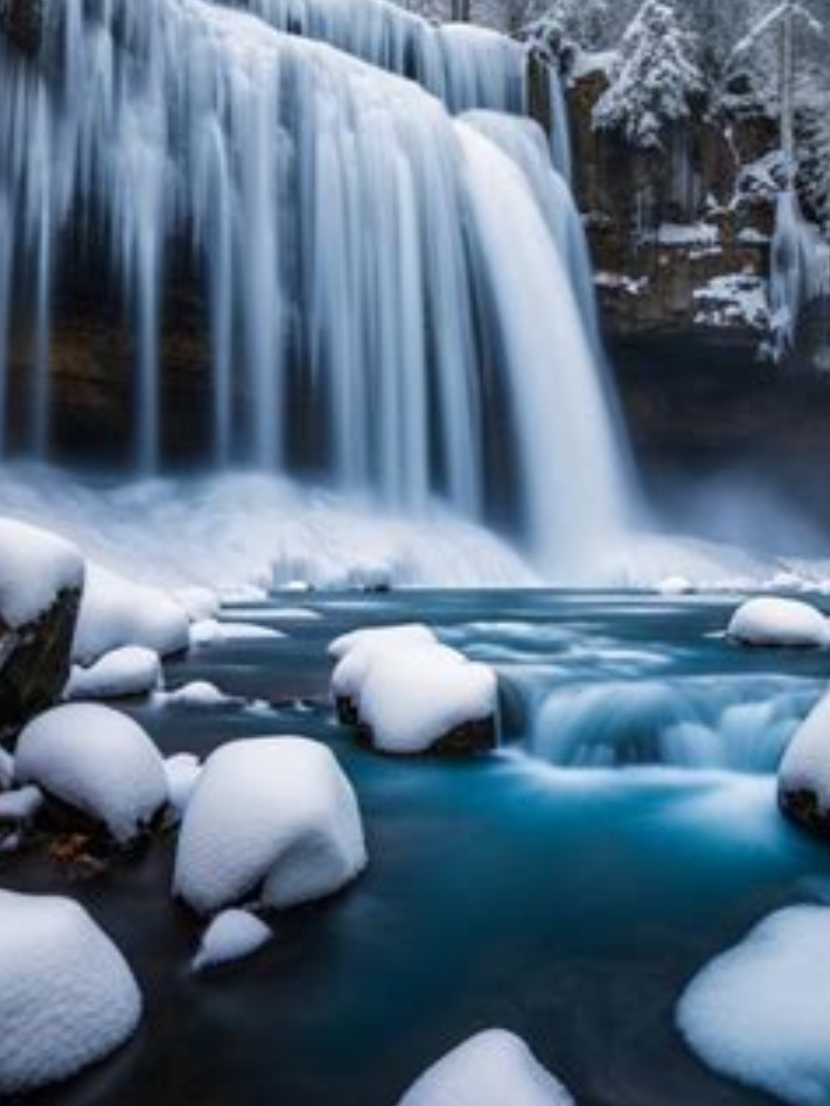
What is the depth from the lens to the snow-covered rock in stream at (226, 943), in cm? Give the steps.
Edge pixels: (191, 960), (273, 932)
Actual size across the line of sight ≈ 22.8 cm
Size in pixels = sqrt((273 - 191)^2 + (960 - 932)^2) = 87 px
Focal length ≈ 840 px
Depth = focal length * actual size / size in pixels = 840 * 22.8 / 87 = 220.1 cm
